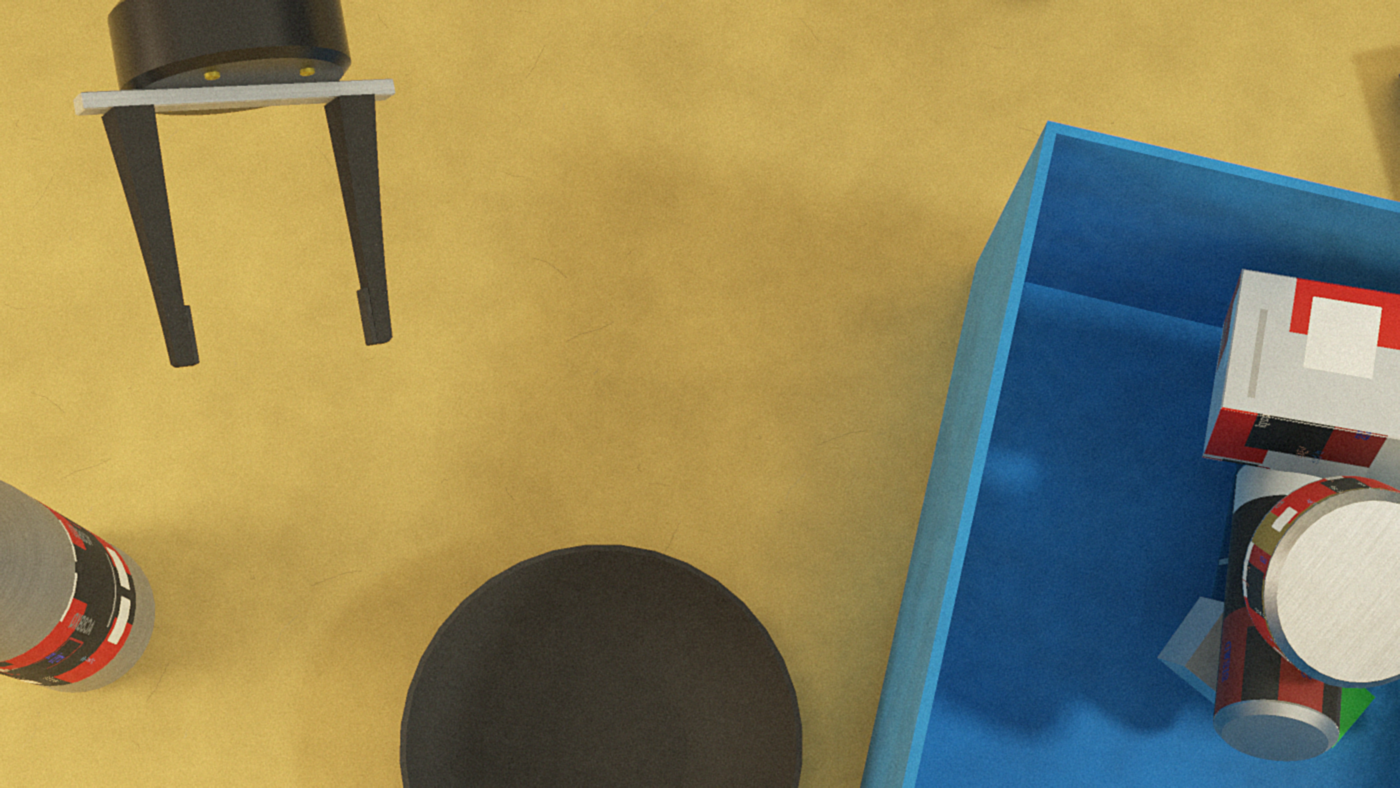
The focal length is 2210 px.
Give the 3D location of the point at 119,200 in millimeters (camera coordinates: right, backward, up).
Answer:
(-298, -1136, 99)

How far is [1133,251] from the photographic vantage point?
3.420ft

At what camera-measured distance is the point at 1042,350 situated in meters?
1.12

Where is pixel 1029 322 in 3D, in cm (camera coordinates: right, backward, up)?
(16.8, -112.5, 3.6)

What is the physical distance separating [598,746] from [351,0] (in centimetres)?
41.0

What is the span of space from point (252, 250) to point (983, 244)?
1.230 feet

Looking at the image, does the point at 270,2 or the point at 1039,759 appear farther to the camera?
the point at 1039,759

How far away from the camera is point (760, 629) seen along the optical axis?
3.404 feet

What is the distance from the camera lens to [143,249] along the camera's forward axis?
73.3 centimetres

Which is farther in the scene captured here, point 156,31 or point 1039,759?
point 1039,759

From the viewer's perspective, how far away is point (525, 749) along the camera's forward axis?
3.528 feet

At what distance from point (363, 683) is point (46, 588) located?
21.5cm

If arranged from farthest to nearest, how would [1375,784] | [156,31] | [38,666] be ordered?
[1375,784] → [38,666] → [156,31]

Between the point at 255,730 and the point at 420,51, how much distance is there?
14.12 inches

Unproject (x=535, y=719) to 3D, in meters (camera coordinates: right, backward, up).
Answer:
(-0.080, -1.079, -0.159)

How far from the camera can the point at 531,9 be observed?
45.71 inches

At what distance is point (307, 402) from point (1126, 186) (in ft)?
1.39

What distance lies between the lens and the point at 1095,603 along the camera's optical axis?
1.09 meters

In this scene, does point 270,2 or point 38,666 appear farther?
point 38,666

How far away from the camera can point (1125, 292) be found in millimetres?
1107

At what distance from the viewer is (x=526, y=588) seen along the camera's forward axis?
1.06m

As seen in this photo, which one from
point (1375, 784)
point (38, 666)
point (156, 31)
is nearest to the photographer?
point (156, 31)

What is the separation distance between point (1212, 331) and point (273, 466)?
18.89 inches
